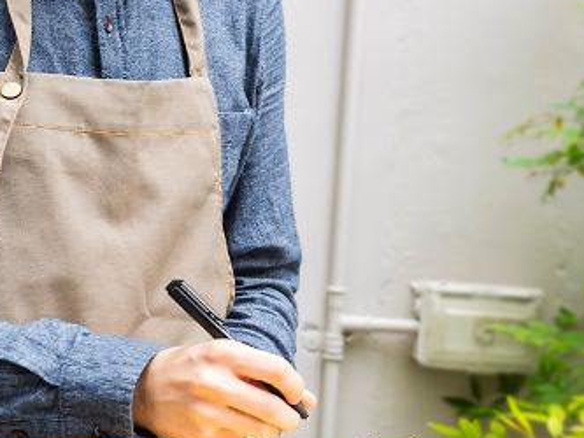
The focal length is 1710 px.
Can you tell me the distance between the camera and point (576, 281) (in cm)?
298

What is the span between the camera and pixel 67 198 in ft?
5.13

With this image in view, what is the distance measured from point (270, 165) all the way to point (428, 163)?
3.73ft

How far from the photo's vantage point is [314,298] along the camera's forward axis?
2.85 m

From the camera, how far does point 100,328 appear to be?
1587mm

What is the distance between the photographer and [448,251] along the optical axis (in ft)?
9.56

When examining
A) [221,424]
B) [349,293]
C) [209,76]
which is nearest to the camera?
[221,424]

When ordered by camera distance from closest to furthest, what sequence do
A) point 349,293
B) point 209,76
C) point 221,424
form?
point 221,424, point 209,76, point 349,293

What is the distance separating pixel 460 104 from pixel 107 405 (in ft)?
5.11

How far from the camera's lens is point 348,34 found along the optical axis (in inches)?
111

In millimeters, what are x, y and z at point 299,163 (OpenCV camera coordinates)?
(11, -91, 2821)

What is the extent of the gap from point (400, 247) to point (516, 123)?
0.94ft

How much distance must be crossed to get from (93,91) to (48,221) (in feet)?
0.43

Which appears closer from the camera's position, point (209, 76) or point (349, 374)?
point (209, 76)

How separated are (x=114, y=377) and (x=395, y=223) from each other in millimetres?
1474

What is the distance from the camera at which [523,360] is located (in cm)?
291

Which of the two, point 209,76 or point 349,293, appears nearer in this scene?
point 209,76

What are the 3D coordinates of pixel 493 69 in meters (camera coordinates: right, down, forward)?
(0.34, -0.25, 2.91)

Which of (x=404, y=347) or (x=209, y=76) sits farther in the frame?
(x=404, y=347)

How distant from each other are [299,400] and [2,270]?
0.98ft

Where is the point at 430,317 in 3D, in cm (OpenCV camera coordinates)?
(23, 16, 286)

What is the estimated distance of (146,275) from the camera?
1.62 m

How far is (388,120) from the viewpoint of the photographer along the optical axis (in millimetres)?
2862
